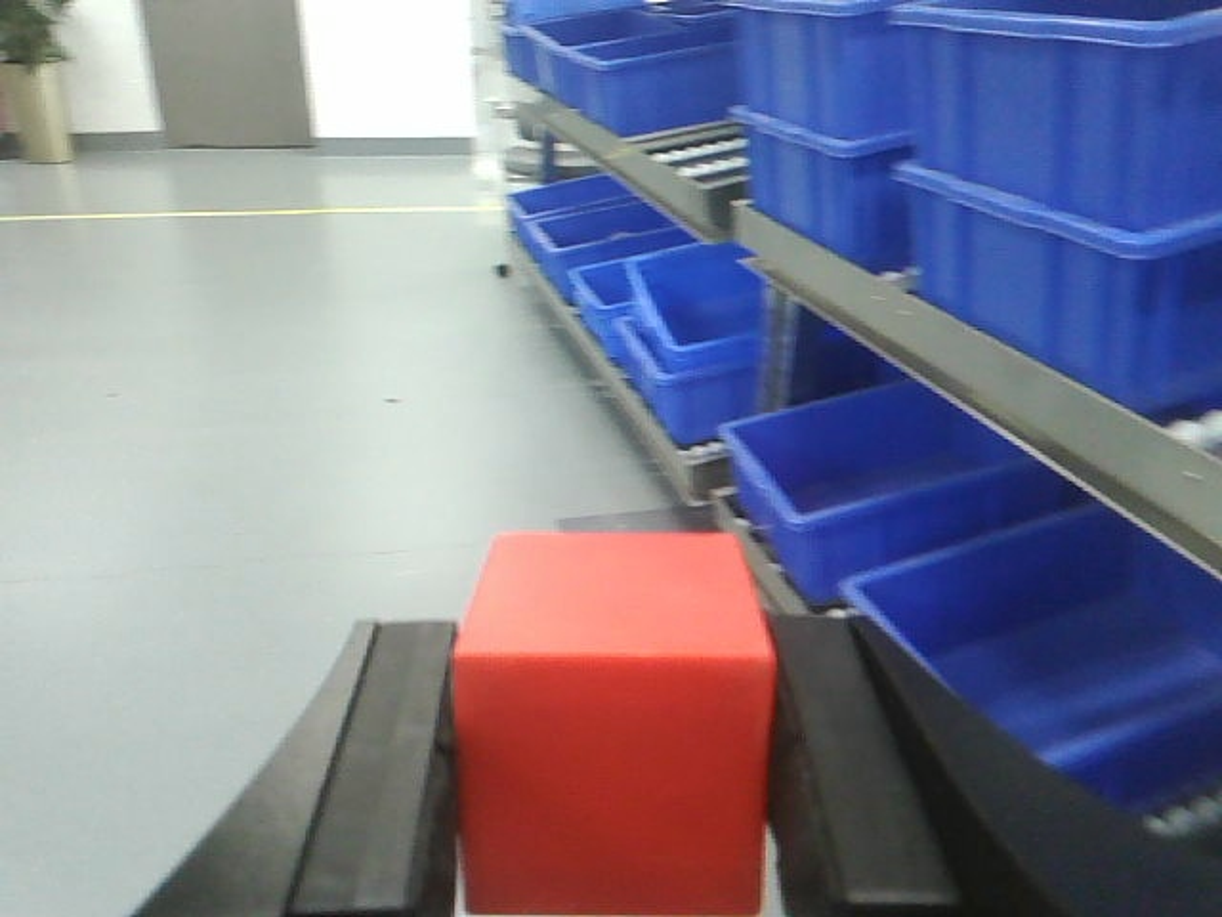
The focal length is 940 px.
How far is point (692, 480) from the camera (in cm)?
191.0
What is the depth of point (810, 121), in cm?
106.7
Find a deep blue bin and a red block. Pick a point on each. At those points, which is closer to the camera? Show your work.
Deep blue bin: at (1072, 625), depth ≈ 107.6 cm
Red block: at (617, 667), depth ≈ 10.1 cm
Comparison: 10.1 < 107.6
Answer: red block
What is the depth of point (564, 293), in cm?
281.9
